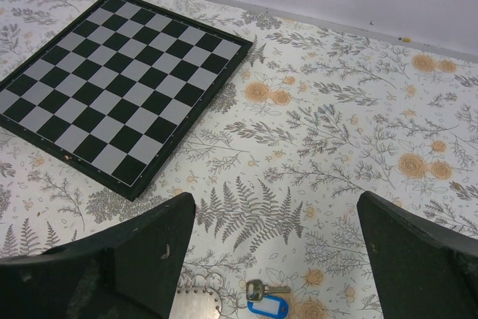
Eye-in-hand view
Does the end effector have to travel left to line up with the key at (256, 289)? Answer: Yes.
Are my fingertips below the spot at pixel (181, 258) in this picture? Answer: No.
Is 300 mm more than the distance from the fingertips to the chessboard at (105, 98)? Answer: No.
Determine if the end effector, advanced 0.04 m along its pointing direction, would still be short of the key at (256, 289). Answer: No.
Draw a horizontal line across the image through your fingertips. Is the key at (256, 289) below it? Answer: Yes.
